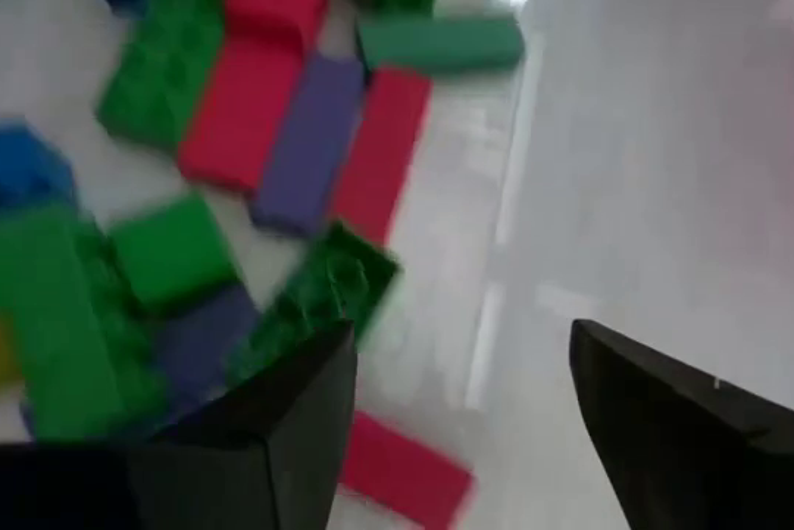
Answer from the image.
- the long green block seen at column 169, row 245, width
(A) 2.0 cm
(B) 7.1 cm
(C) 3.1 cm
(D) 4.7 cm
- (C) 3.1 cm
